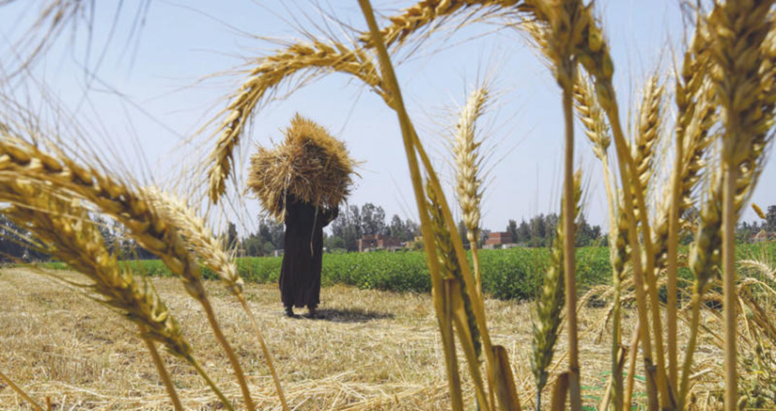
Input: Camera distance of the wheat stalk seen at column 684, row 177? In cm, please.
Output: 47.8
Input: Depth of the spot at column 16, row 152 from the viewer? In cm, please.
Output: 46.7
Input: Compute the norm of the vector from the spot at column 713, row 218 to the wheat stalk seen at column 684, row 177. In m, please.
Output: 0.067
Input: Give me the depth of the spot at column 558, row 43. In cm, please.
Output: 38.3
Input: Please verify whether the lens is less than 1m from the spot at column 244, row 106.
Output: Yes
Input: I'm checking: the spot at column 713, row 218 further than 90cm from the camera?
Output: No
